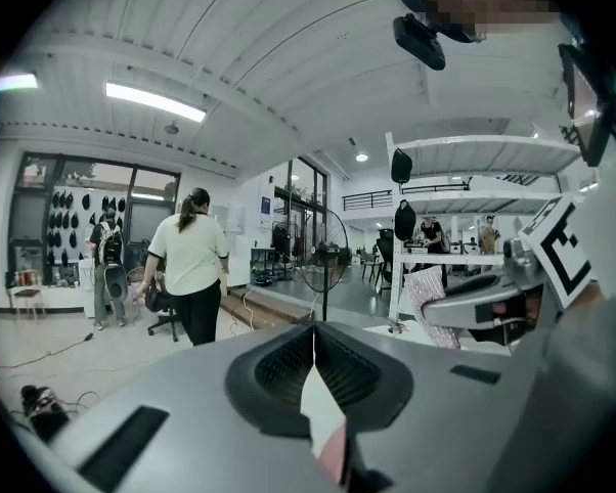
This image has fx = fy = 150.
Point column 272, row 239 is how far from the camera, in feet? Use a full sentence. As far as I can tell, point column 272, row 239 is 13.1ft from the camera.
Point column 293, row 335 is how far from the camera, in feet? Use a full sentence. As far as I can tell, point column 293, row 335 is 0.3ft from the camera.
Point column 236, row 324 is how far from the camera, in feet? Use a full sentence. As far as I can tell, point column 236, row 324 is 6.1ft from the camera.
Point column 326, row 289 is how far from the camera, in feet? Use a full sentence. As far as I can tell, point column 326, row 289 is 4.8ft from the camera.
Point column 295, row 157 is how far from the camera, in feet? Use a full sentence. As far as I can tell, point column 295, row 157 is 7.9ft from the camera.
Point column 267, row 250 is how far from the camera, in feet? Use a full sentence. As far as I can tell, point column 267, row 250 is 11.9ft from the camera.
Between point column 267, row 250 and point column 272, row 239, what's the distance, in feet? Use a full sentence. The direct distance between point column 267, row 250 and point column 272, row 239 works out to 1.5ft.
